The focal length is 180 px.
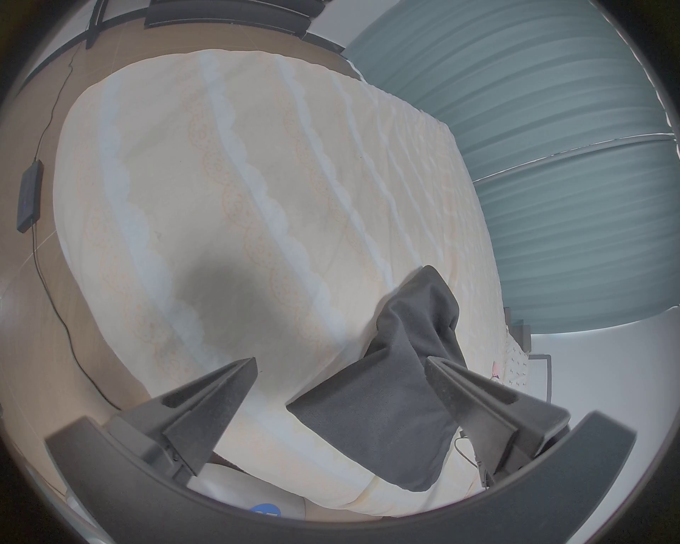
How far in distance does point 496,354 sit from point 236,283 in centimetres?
120.4

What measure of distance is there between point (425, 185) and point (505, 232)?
4.975 feet

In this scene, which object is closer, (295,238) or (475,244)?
(295,238)

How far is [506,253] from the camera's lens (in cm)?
124.3

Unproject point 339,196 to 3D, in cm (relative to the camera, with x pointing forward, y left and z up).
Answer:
(15.3, -0.1, 6.6)

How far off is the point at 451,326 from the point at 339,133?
263 millimetres

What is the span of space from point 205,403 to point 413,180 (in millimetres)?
332

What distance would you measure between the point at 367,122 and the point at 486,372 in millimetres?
845

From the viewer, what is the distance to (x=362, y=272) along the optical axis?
0.512 feet

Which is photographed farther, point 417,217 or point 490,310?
point 490,310

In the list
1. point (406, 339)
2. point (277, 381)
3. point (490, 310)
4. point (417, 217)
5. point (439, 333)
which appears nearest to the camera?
point (277, 381)

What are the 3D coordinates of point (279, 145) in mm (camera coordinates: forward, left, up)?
(119, 45, 96)

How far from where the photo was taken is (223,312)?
9.0 centimetres

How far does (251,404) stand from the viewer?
9.1 cm

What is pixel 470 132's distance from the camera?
98.9 cm

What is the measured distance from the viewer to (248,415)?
8.9cm

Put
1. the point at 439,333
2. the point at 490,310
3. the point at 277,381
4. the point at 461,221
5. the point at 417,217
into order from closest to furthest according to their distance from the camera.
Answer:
1. the point at 277,381
2. the point at 439,333
3. the point at 417,217
4. the point at 461,221
5. the point at 490,310

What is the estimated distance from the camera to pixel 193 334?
0.080m

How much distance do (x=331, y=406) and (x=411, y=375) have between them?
0.259 ft

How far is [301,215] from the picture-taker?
0.415 feet

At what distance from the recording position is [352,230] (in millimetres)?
157

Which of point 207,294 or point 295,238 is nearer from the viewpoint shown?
point 207,294

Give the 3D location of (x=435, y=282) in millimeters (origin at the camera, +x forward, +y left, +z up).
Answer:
(205, -117, -12)
